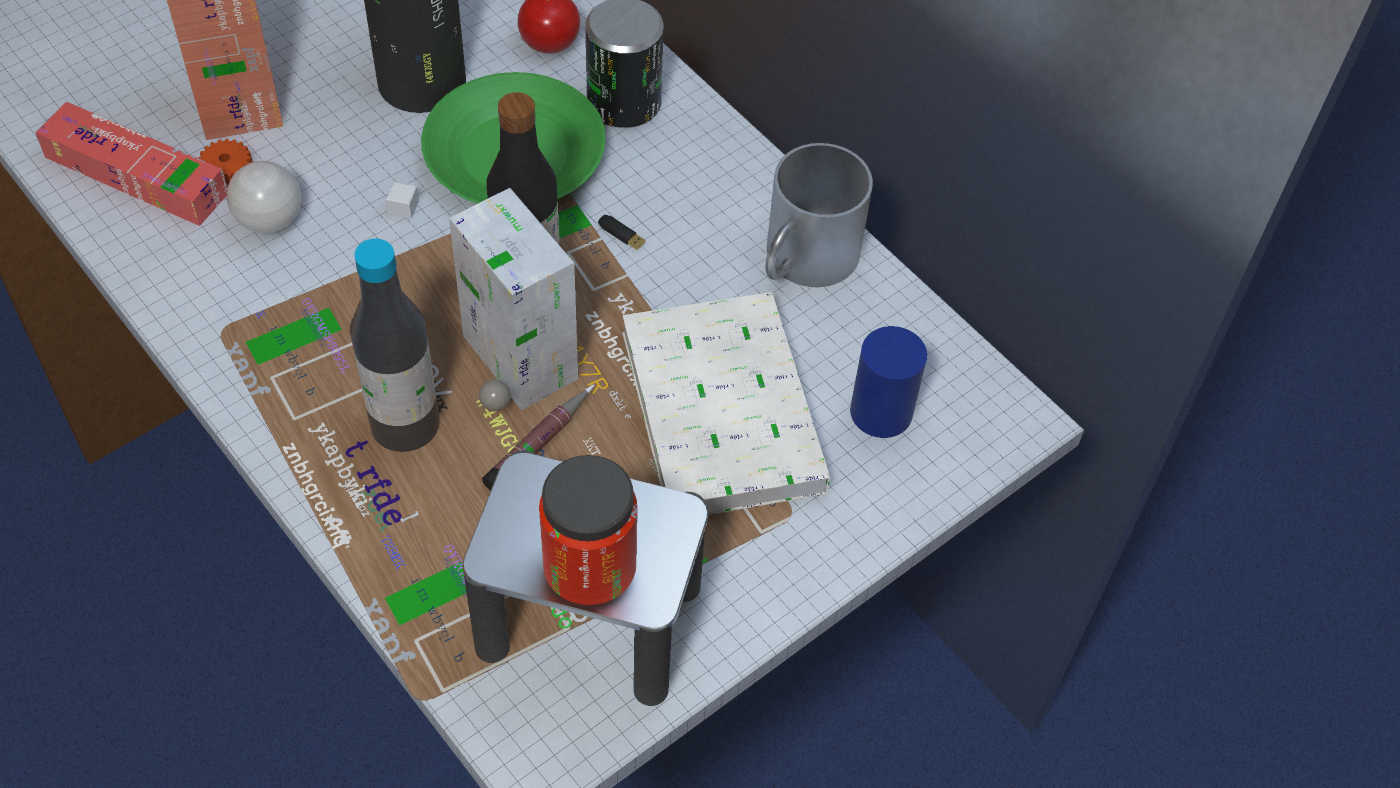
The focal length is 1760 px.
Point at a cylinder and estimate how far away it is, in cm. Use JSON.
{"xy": [888, 381], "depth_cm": 146.5}
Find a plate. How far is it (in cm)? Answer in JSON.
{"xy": [475, 132], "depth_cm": 171.4}
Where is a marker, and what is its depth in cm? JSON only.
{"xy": [542, 432], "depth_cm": 150.3}
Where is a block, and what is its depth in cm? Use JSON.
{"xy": [402, 200], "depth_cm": 163.8}
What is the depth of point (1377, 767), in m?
2.28
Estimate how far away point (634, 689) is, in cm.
137.7
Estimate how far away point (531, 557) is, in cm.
130.7
